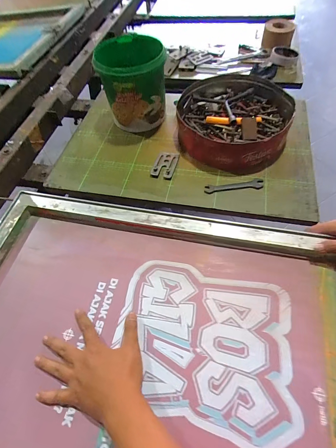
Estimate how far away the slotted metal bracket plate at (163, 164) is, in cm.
59.1
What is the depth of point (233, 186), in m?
0.541
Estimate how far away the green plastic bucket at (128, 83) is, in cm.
62.6
